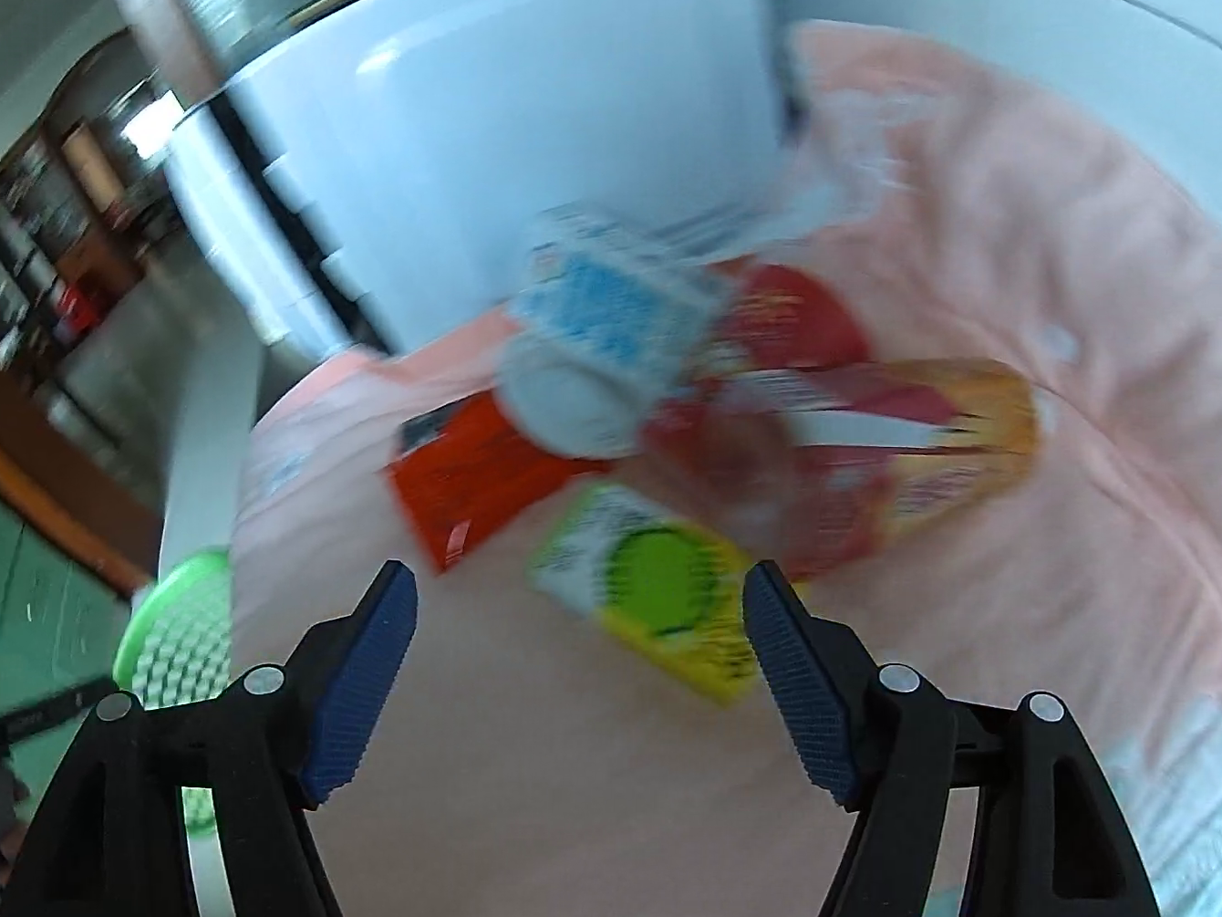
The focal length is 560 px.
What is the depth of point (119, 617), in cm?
119.9
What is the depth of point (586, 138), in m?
0.272
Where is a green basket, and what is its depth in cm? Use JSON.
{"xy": [177, 626], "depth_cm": 42.6}
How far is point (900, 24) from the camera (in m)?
0.218
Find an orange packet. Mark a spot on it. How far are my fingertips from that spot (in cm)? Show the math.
Where the fingertips would meet: pixel (575, 570), depth ≈ 12.9 cm
Orange packet: pixel (478, 480), depth ≈ 27.6 cm
Forward = object depth - fingertip depth = 27.6 - 12.9 = 14.7 cm
Right of the fingertips ≈ -4.7 cm
Down from the fingertips ≈ -0.4 cm
Total distance = √(forward² + right² + down²) = √(14.7² + (-4.7)² + (-0.4)²) = 15.4 cm
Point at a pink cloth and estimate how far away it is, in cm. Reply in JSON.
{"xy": [1034, 261], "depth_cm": 18.7}
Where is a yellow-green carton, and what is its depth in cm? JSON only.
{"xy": [651, 589], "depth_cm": 18.4}
